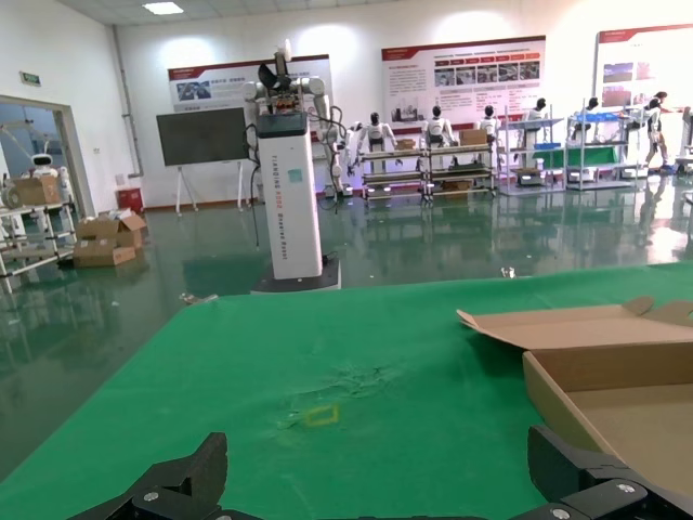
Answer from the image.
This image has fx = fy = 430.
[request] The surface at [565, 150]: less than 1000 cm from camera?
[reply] Yes
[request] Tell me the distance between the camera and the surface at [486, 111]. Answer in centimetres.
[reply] 649 cm
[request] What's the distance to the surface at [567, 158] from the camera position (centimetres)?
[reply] 573 cm
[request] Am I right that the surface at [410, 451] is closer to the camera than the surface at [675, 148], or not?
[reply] Yes
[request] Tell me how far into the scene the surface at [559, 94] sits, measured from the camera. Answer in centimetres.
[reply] 641 cm
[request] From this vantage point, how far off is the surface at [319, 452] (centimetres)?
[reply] 45 cm
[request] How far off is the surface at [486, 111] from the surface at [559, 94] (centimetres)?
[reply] 111 cm
